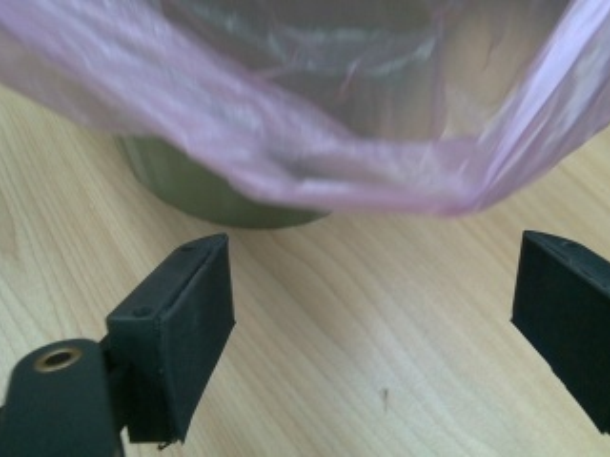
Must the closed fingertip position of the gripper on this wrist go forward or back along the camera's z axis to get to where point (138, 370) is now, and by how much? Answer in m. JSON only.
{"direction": "back", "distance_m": 0.044}

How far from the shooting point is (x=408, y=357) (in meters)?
0.21

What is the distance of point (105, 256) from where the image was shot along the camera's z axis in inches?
8.22

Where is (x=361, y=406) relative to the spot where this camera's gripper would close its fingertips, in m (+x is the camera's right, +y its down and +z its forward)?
(0.008, 0.077, 0.081)

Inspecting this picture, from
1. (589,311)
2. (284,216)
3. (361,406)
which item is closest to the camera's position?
(589,311)

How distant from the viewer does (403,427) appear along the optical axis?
190 millimetres

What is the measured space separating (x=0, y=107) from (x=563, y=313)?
0.29 meters

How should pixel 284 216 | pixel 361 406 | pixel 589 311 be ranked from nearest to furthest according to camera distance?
pixel 589 311 < pixel 361 406 < pixel 284 216

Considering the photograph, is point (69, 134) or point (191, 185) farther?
point (69, 134)

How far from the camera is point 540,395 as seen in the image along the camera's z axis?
0.685ft

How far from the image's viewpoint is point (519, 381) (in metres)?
0.21

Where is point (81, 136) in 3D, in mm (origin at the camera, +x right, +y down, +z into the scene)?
(-125, -52, 243)

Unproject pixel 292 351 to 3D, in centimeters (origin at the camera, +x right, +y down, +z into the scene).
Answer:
(-0.6, 5.9, 20.0)

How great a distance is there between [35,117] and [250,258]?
0.15 metres

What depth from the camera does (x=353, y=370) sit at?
0.655 ft

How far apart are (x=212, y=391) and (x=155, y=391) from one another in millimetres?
128

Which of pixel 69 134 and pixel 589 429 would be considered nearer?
pixel 589 429

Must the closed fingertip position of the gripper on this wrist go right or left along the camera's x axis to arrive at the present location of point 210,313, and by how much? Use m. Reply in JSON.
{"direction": "left", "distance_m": 0.037}

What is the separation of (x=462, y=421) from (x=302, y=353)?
0.09 metres

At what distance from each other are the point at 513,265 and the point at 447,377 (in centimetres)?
9.1

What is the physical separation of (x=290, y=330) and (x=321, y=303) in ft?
0.07

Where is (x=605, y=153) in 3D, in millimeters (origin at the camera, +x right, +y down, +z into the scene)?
(253, -64, 327)

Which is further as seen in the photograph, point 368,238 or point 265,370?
point 368,238

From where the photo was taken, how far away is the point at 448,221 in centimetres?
25.9

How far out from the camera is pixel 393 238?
244mm

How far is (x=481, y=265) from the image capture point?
0.24m

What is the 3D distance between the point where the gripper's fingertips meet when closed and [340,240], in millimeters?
125
